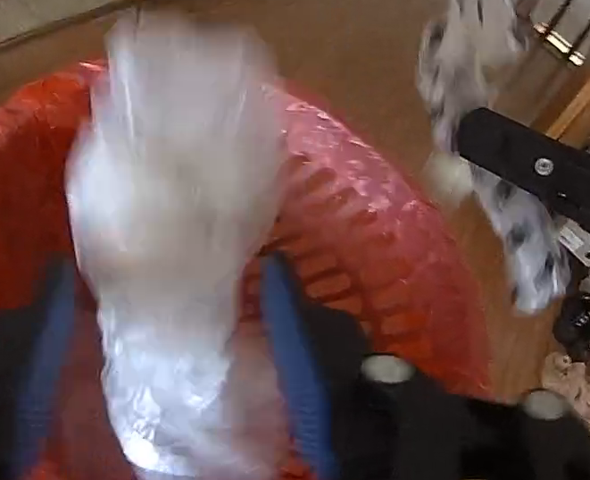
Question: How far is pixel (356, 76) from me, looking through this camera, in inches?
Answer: 75.2 inches or so.

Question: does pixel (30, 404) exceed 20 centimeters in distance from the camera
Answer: no

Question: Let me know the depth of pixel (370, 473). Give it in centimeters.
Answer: I'd say 7.7 centimeters.

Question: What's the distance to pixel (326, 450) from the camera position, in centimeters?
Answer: About 7.8 centimeters.

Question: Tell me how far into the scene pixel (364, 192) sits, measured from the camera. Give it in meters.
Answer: 0.349 meters from the camera.

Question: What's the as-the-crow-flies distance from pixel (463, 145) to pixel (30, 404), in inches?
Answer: Somewhere around 6.0 inches.

